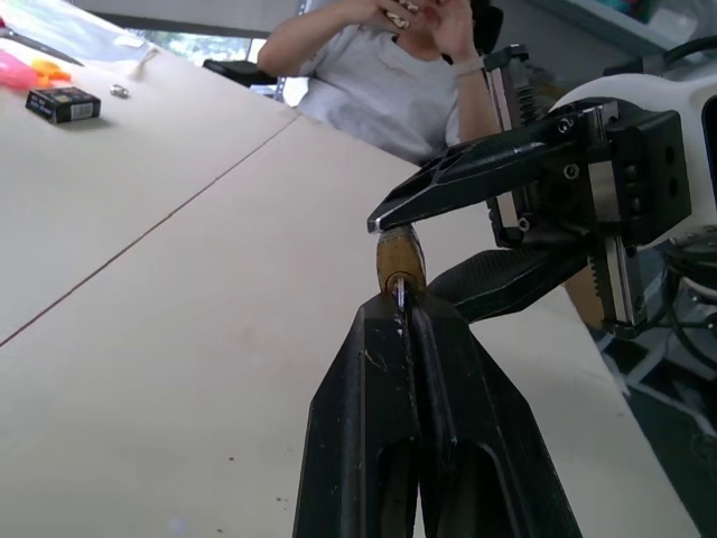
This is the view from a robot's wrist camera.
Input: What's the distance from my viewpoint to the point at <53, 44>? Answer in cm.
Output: 48.2 cm
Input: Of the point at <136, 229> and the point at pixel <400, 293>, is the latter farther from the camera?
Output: no
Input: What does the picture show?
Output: A wrist camera view of two black grippers working on a small brass-coloured object over a white table, with a person in a light shirt in the background.
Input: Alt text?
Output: Two black robot grippers meet at a small brass-coloured object above a white table.
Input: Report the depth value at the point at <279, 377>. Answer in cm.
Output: 24.1 cm
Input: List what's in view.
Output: Two black grippers, a brass-coloured object, a white table with a dark line, a small black box, pink and orange items, a person
